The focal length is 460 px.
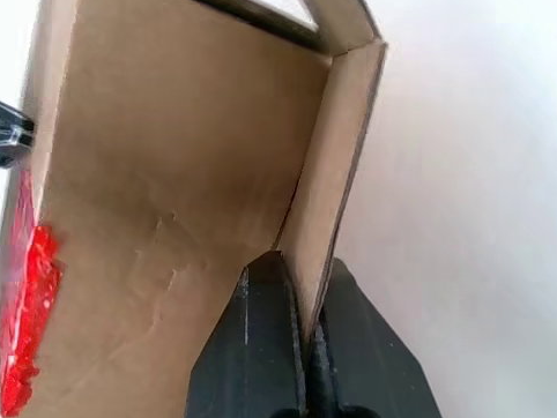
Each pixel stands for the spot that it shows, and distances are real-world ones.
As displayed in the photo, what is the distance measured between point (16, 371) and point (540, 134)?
12.2cm

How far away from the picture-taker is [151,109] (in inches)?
3.39

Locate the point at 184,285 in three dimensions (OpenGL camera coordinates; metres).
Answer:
(-0.020, -0.016, -0.096)

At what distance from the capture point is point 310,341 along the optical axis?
0.066m

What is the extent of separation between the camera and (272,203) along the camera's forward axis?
3.86 inches

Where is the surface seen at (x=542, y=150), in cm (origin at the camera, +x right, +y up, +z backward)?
(5.8, 1.3, -10.0)

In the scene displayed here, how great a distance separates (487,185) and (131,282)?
83 mm

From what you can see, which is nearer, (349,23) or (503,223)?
(349,23)

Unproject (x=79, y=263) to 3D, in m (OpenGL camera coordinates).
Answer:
(-0.039, -0.011, -0.087)

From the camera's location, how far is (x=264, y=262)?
8.4 cm

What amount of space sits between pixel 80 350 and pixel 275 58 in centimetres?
7.2

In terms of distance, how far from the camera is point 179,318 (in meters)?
0.098

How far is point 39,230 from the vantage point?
83 mm

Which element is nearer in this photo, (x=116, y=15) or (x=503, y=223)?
(x=116, y=15)

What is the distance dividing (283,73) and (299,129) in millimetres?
13

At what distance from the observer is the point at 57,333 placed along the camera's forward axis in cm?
9.1

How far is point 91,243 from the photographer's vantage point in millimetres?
87

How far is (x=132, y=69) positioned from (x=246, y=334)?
0.168ft

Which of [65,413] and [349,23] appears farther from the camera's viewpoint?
[65,413]

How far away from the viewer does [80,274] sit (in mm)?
88
